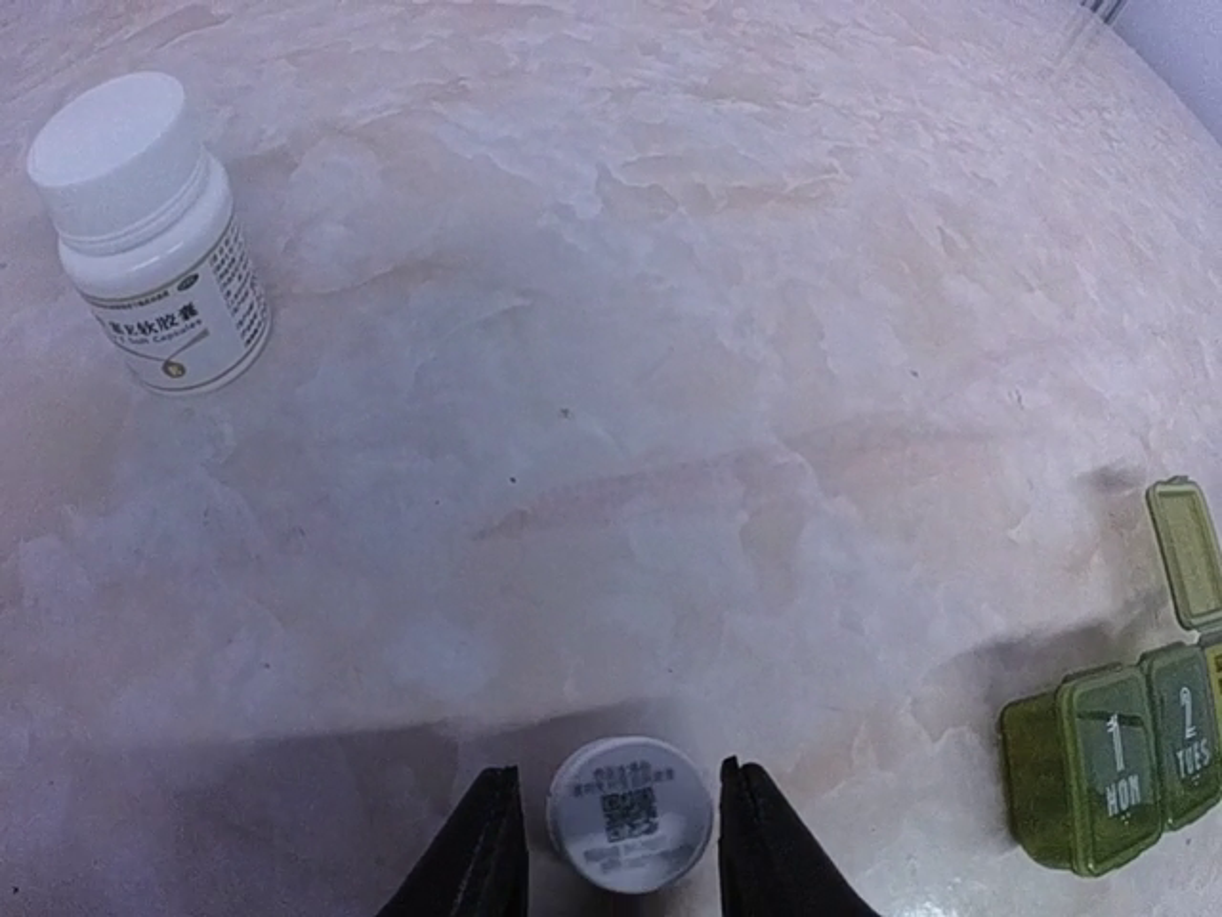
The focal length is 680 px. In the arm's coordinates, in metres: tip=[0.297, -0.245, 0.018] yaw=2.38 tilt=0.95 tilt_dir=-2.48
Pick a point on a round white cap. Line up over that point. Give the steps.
Round white cap: at (631, 809)
Spot straight below the gripper: (621, 793)
Gap right in the picture ≈ 0.001 m
Gap up in the picture ≈ -0.003 m
Picture right, in the arm's axes = (cos(yaw), sin(yaw)) = (cos(2.38), sin(2.38)) = (-0.724, 0.690)
Picture up, in the arm's axes = (-sin(yaw), cos(yaw)) = (-0.690, -0.724)
Move = gap right * picture right + gap up * picture up = 0.001 * (-0.724, 0.690) + (-0.003) * (-0.690, -0.724) = (0.001, 0.003) m
Target = tip + move = (0.297, -0.245) + (0.001, 0.003) = (0.298, -0.242) m
Length of the move = sqrt(0.001^2 + 0.003^2) = 0.003 m
Lined up before the move (within 0.02 m)? 0.003 < 0.02, so yes
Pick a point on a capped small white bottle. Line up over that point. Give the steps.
Capped small white bottle: at (144, 230)
Spot straight below the gripper: (621, 793)
Gap right in the picture ≈ -0.081 m
Gap up in the picture ≈ 0.072 m
Picture right, in the arm's axes = (cos(yaw), sin(yaw)) = (cos(2.38), sin(2.38)) = (-0.724, 0.690)
Picture up, in the arm's axes = (-sin(yaw), cos(yaw)) = (-0.690, -0.724)
Move = gap right * picture right + gap up * picture up = -0.081 * (-0.724, 0.690) + 0.072 * (-0.690, -0.724) = (0.009, -0.108) m
Target = tip + move = (0.297, -0.245) + (0.009, -0.108) = (0.306, -0.353) m
Length of the move = sqrt(0.009^2 + (-0.108)^2) = 0.108 m
Lined up before the move (within 0.02 m)? 0.108 >= 0.02, so no
